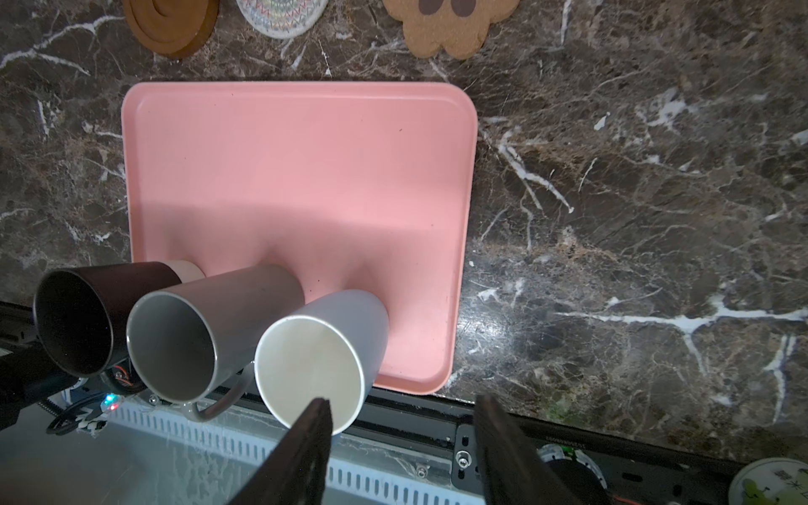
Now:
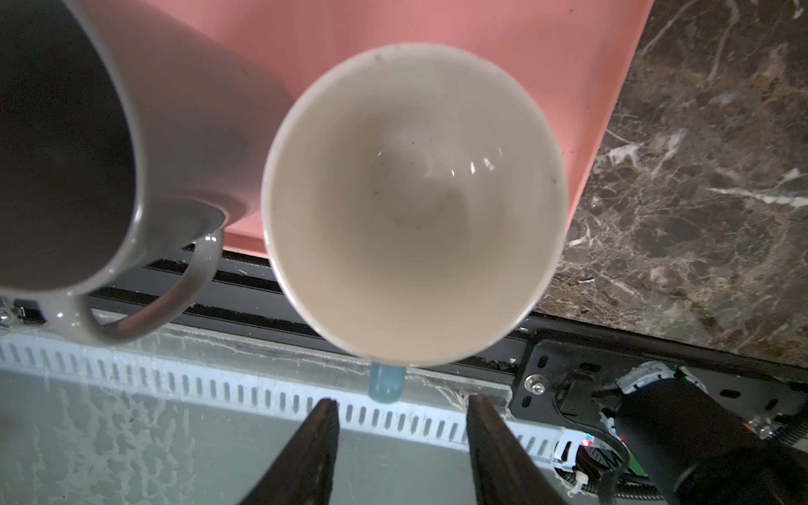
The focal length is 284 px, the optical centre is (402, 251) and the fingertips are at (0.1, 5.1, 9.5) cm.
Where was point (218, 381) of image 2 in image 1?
[258, 446]
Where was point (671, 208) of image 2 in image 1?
[533, 327]
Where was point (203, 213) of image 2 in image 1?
[247, 354]
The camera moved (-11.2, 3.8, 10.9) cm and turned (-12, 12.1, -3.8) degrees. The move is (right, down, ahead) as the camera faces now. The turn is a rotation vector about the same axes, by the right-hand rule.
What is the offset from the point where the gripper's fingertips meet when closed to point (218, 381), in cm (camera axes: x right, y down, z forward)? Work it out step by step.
Same point in image 1: (258, 446)
Lens distortion: small
With the camera's turn undone = (258, 446) rotated by (12, -12.1, 3.8) degrees = (184, 377)
Shift in x = 184 - 218 = -34 px
Pixels from centre = 184 - 402 = -218 px
Depth = (focal length · move right - pixels from centre · move ahead) / shift = (284 · (-11.2) - (-218) · 10.9) / (-34) = (-3180.8 - (-2376.2)) / (-34) = -804.6 / (-34) = 23.7 cm
Right of the camera ≈ -15.5 cm
Down from the camera ≈ 10.2 cm
Offset = (right, down, depth) - fingertips = (-15.5, 10.2, 23.7) - (0.1, 5.1, 9.5) = (-15.6, 5.1, 14.2) cm
Is that point where the fingertips would close? no
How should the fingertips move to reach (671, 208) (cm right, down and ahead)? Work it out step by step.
Same point in image 1: (533, 327)
Lens distortion: small
With the camera's turn undone = (533, 327) rotated by (12, -12.1, 3.8) degrees = (460, 268)
Shift in x = 460 - 671 = -211 px
Pixels from centre = 460 - 402 = 58 px
Depth = (focal length · move right - pixels from centre · move ahead) / shift = (284 · (-11.2) - 58 · 10.9) / (-211) = (-3180.8 - 632.2) / (-211) = -3813 / (-211) = 18.1 cm
Right of the camera ≈ 17.2 cm
Down from the camera ≈ -2.5 cm
Offset = (right, down, depth) - fingertips = (17.2, -2.5, 18.1) - (0.1, 5.1, 9.5) = (17.1, -7.6, 8.6) cm
Is that point where the fingertips would close? no
